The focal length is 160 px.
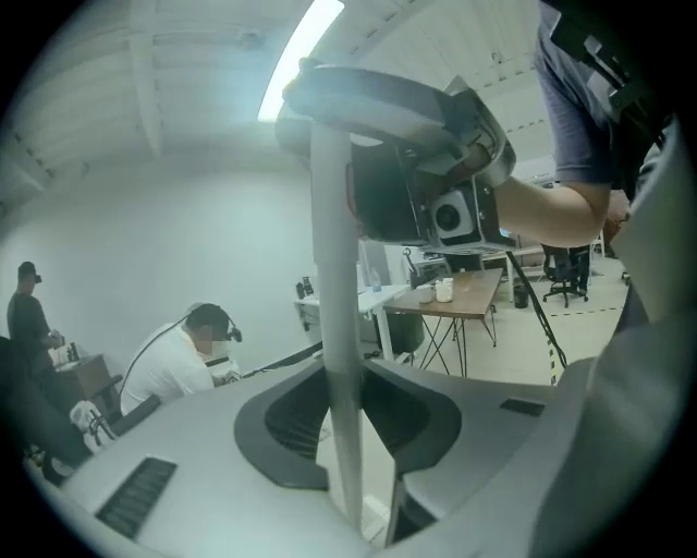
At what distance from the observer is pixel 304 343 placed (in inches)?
76.20

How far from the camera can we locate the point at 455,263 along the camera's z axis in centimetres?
195.2

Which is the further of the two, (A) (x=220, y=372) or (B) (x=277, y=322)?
(B) (x=277, y=322)

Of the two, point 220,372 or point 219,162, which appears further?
point 219,162

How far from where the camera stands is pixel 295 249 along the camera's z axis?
78.75 inches

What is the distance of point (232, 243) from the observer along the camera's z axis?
5.106 feet

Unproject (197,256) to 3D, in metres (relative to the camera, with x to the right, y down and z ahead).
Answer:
(-1.466, -0.177, 1.328)

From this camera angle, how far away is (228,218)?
60.38 inches

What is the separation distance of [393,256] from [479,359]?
215.1 cm

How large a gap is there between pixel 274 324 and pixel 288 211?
1.394m

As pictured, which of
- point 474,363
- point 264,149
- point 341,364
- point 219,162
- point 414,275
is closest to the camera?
point 341,364

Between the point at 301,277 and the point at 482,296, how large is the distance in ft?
5.953

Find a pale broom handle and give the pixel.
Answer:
(337,306)

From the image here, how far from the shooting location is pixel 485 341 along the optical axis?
1.394m

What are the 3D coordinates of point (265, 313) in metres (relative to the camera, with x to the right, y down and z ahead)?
(-0.872, 0.436, 1.703)

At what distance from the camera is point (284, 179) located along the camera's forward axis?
1.982m

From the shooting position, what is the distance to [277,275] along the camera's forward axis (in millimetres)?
1832

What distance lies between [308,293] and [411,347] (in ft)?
4.316
